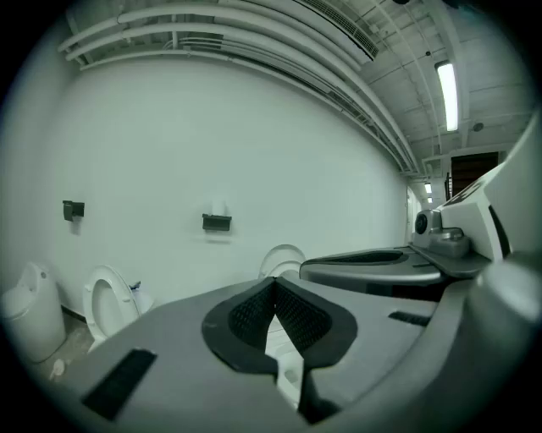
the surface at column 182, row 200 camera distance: 70.3 centimeters
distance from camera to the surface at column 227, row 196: 81.9 centimeters
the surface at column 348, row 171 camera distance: 133.2 centimeters
